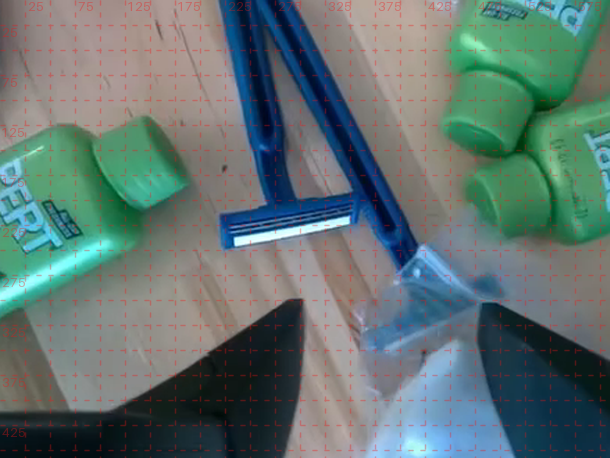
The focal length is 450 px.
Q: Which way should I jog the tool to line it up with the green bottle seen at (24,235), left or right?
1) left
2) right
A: 1)
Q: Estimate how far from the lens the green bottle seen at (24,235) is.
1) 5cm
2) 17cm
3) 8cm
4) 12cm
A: 4)
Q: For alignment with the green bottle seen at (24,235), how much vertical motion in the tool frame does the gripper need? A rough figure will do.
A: 2cm up
